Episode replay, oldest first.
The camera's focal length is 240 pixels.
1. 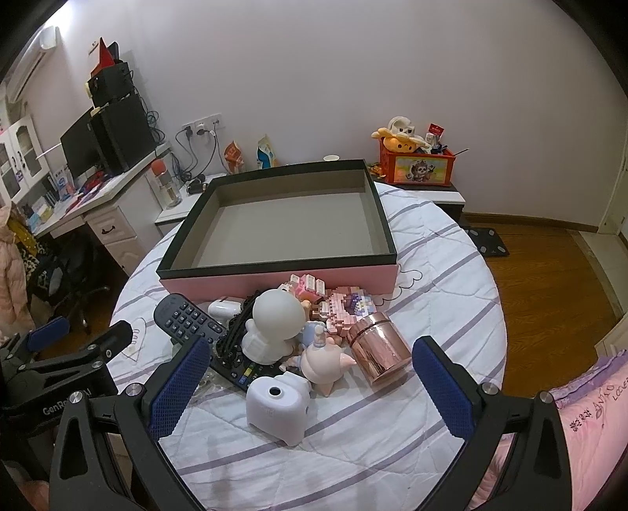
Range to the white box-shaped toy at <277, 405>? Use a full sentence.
From the lens, the white box-shaped toy at <277, 405> is about 154 mm away.
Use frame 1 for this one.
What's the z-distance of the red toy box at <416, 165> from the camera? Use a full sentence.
From the lens, the red toy box at <416, 165> is about 909 mm away.
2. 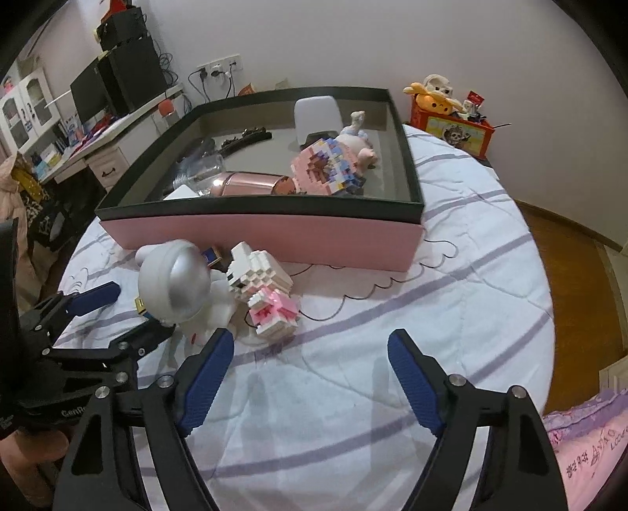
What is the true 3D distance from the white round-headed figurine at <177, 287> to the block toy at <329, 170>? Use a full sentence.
The straight-line distance between the white round-headed figurine at <177, 287> and the block toy at <329, 170> is 130 mm.
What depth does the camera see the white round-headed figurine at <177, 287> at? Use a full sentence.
From where the picture was taken, the white round-headed figurine at <177, 287> is about 108 mm away.
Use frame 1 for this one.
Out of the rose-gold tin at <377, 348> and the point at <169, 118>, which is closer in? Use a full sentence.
In the comparison between the rose-gold tin at <377, 348> and the point at <169, 118>, the closer to the camera is the rose-gold tin at <377, 348>.
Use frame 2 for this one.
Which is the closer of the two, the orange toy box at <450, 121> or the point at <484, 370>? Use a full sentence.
Of the point at <484, 370> and the orange toy box at <450, 121>, the one nearer the lens is the point at <484, 370>.
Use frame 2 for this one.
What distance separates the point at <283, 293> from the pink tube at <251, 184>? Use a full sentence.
The straight-line distance between the point at <283, 293> and the pink tube at <251, 184> is 75 mm.
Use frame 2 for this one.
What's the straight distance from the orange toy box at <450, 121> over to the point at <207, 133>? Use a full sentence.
The estimated distance from the point at <207, 133> to the orange toy box at <450, 121> is 837 mm.
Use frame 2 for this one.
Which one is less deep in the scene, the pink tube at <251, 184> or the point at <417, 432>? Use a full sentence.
Looking at the pink tube at <251, 184> and the point at <417, 432>, what sits nearer the lens is the point at <417, 432>.
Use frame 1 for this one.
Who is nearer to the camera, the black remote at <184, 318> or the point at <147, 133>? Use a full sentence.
In the depth comparison of the black remote at <184, 318> and the point at <147, 133>, the closer one is the black remote at <184, 318>.
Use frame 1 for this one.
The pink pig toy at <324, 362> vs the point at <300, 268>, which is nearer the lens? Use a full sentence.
Between the point at <300, 268> and the pink pig toy at <324, 362>, the nearer to the camera turns out to be the pink pig toy at <324, 362>.
